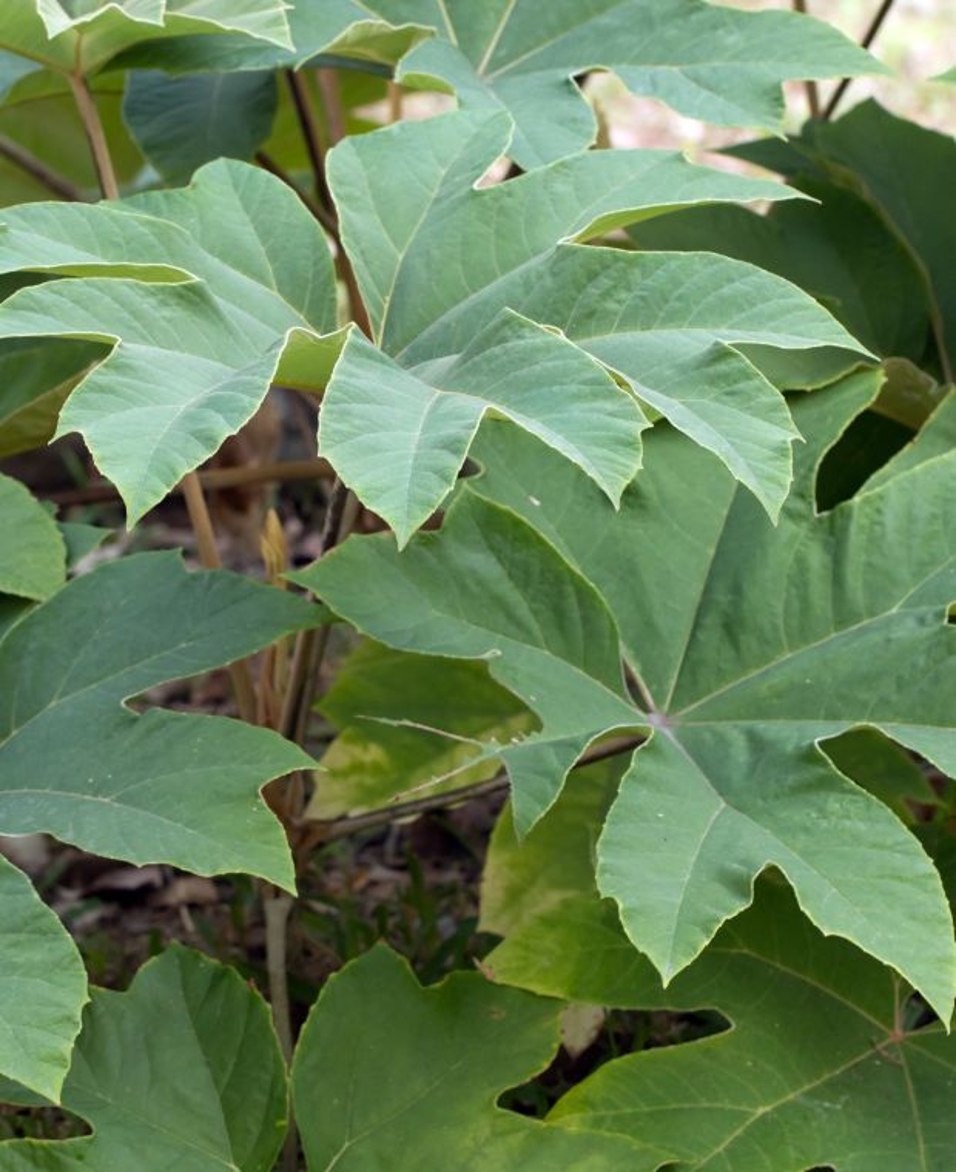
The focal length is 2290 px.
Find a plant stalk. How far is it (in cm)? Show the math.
Pixel: (216, 562)
Edges: (188, 472), (253, 722)
Span in the image = √((253 − 188)² + (722 − 472)²) = 258 px
Real span ≈ 14.7 cm
Depth = focal length × real span / span in the image = 2290 × 14.7 / 258 = 130.5 cm
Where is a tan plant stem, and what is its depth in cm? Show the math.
Pixel: (213, 478)
Edges: (47, 497), (330, 466)
Span in the image = √((330 − 47)² + (497 − 466)²) = 285 px
Real span ≈ 18.4 cm
Depth = focal length × real span / span in the image = 2290 × 18.4 / 285 = 147.8 cm
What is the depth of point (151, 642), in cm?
117.8
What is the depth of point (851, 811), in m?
1.076
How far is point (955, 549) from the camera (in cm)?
115.6
